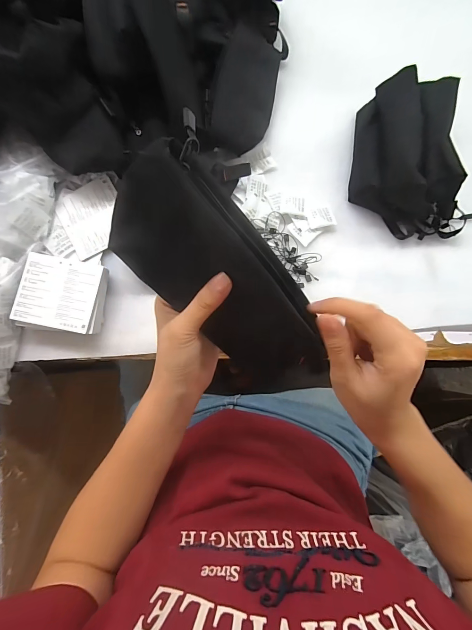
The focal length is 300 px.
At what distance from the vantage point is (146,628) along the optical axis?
173 mm

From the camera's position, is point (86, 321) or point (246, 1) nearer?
point (86, 321)

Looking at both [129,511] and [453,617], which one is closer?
[453,617]

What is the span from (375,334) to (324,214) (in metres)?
0.287

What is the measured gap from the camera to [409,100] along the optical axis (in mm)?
395

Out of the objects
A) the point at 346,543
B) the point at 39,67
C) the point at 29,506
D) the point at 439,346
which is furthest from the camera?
the point at 29,506

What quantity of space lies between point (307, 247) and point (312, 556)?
0.351 meters

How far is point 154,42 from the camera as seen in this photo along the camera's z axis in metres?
0.341

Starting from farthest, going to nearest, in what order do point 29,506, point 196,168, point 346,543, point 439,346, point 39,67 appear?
point 29,506 > point 439,346 > point 39,67 > point 346,543 > point 196,168

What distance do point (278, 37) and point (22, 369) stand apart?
0.750 meters

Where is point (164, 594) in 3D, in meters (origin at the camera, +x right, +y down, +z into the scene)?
(-0.045, 0.175, 0.191)

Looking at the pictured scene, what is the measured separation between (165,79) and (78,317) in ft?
0.988

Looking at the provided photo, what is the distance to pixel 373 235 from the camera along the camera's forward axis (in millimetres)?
447

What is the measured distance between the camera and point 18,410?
1.939 feet

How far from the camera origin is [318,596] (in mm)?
195

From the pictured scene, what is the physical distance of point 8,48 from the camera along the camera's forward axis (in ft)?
1.064

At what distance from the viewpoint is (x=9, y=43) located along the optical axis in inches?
12.77

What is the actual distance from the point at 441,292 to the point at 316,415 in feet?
0.832

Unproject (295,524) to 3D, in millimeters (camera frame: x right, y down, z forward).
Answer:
(53, 188, 273)

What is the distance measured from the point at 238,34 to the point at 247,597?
1.965ft

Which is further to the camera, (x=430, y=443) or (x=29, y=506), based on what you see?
(x=29, y=506)

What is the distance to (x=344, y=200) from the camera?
449 mm

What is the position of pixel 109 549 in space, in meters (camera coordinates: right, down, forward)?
(-0.114, 0.211, 0.273)
